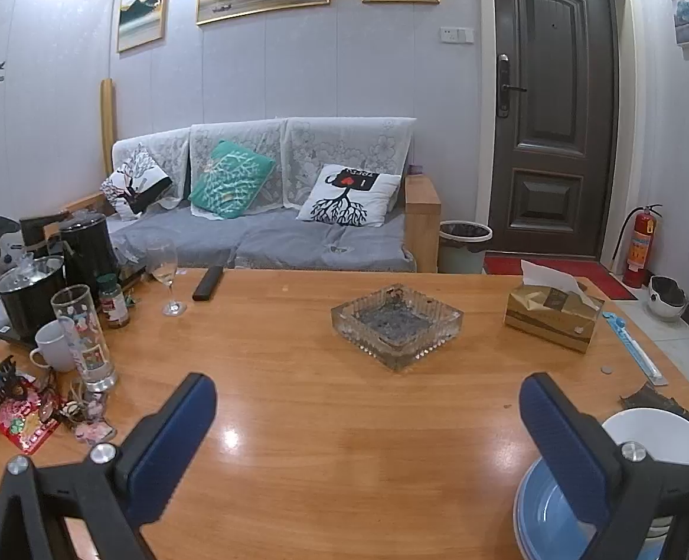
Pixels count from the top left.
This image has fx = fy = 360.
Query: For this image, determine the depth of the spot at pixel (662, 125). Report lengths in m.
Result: It's roughly 1.307 metres from the lens.
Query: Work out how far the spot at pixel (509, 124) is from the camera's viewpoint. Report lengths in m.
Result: It's roughly 1.794 metres from the lens.
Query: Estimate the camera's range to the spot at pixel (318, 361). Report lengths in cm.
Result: I'd estimate 50.9 centimetres.
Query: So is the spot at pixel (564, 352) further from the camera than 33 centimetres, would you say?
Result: yes
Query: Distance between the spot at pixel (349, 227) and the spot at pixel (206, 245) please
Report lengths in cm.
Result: ~59.0 centimetres
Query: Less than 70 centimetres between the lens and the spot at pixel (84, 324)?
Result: yes
